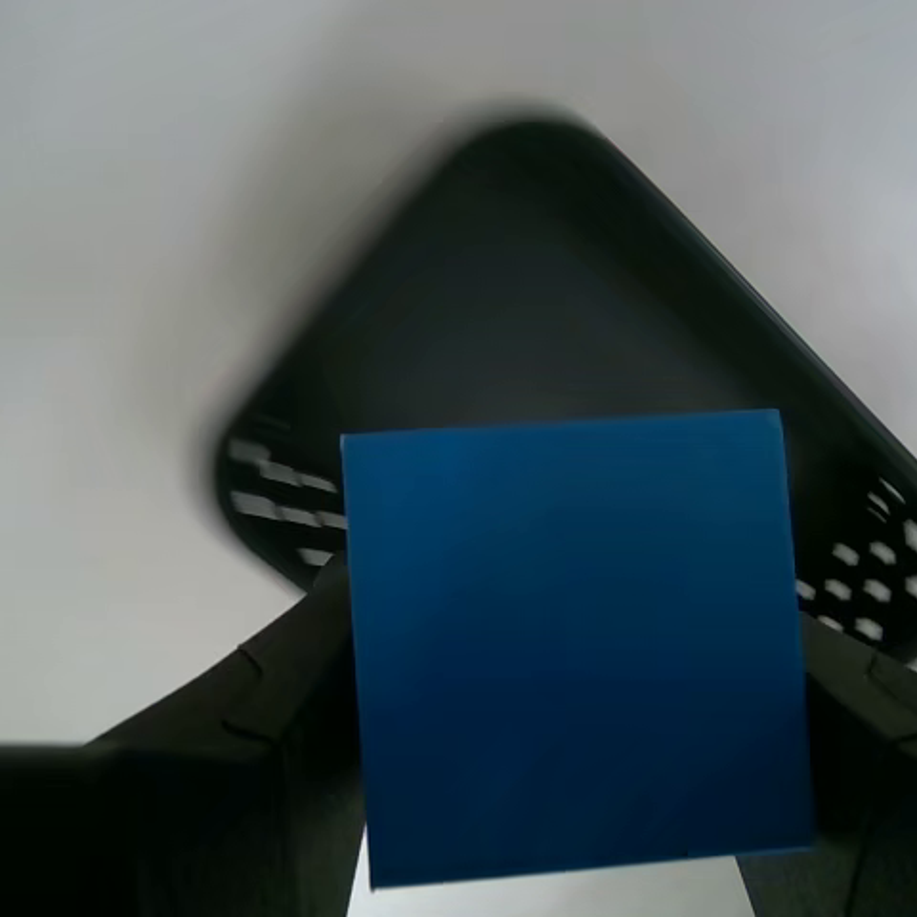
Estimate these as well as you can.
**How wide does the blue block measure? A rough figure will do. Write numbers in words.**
Forty-one millimetres

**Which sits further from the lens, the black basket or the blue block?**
The black basket

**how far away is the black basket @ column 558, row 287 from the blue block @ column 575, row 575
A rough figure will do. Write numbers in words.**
One hundred seventy-nine millimetres

